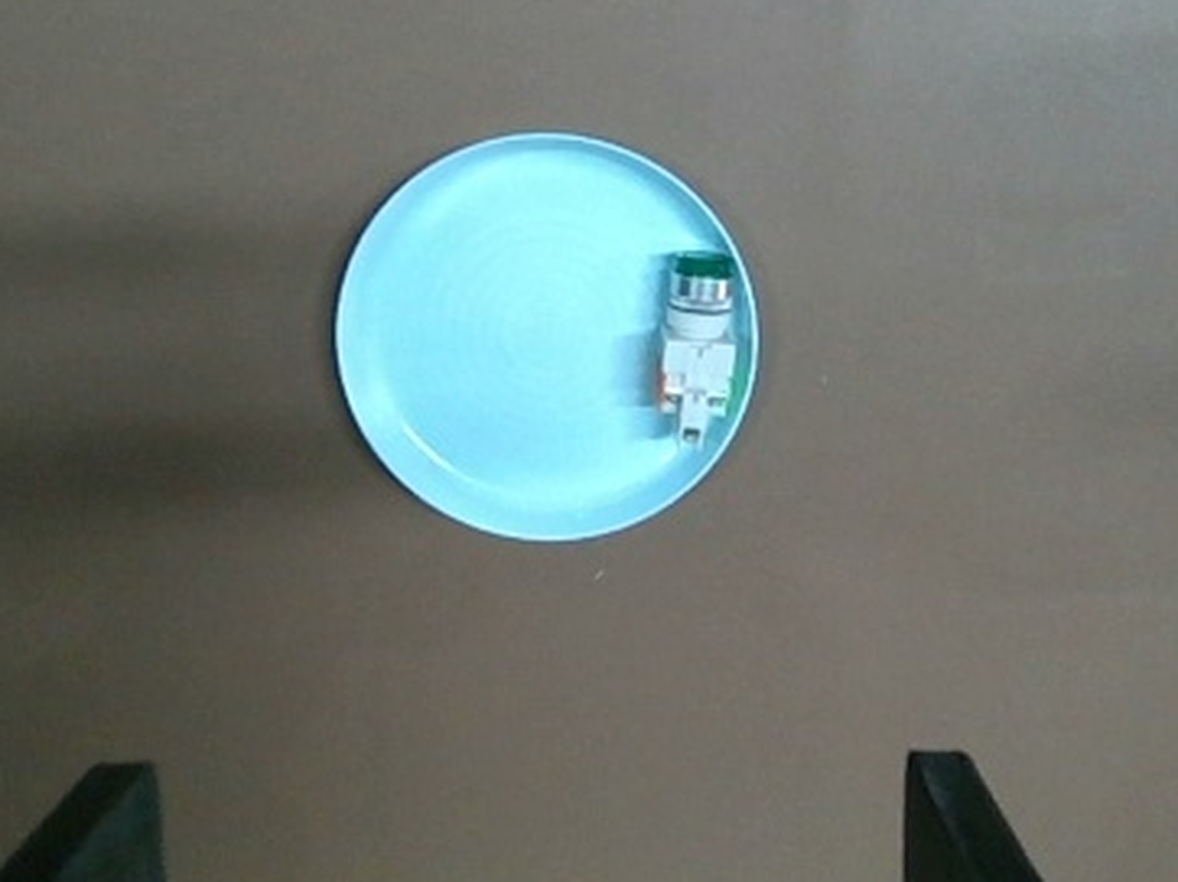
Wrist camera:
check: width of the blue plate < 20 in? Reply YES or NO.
YES

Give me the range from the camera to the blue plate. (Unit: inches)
22.2

